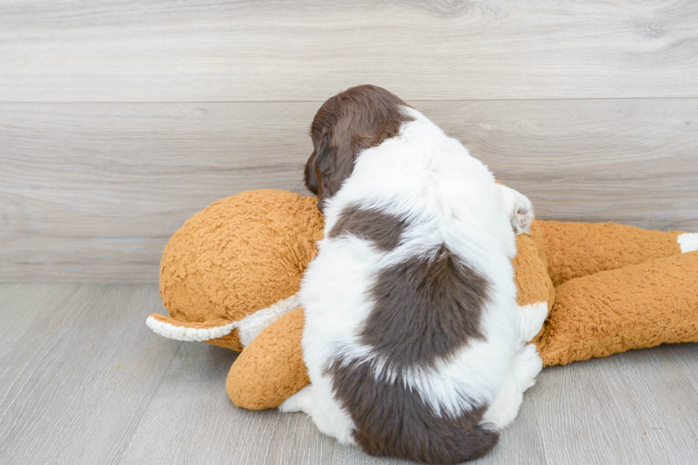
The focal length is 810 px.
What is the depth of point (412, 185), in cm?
60.9
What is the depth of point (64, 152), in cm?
83.1
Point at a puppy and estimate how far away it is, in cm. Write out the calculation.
Pixel: (410, 287)
Edges: (384, 90), (433, 463)
Apparent span = sqrt((433 - 384)^2 + (463 - 90)^2) = 376 px
True span ≈ 27.8 cm
Distance = focal length * true span / apparent span = 810 * 27.8 / 376 = 59.9 cm
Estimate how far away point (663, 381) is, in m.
0.70
